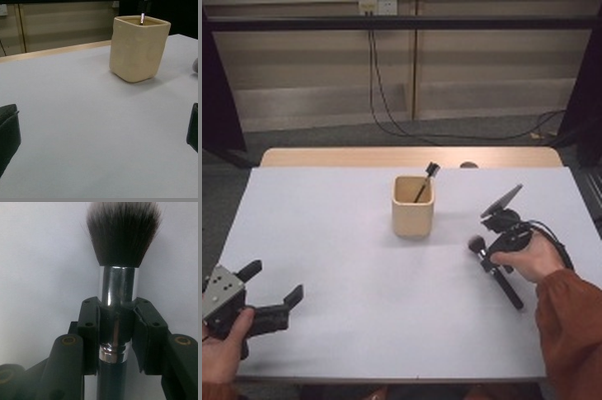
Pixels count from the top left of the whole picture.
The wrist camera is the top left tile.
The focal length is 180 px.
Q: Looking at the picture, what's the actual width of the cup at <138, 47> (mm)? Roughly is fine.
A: 99
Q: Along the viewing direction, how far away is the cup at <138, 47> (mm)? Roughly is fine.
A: 303
